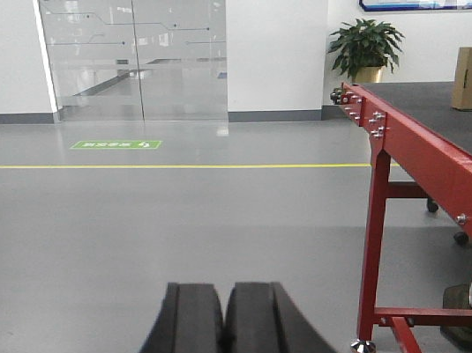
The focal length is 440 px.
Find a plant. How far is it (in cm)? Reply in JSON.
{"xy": [367, 44], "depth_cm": 385.5}
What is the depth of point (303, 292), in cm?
166.3
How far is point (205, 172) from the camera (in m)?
2.976
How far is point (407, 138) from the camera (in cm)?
98.5
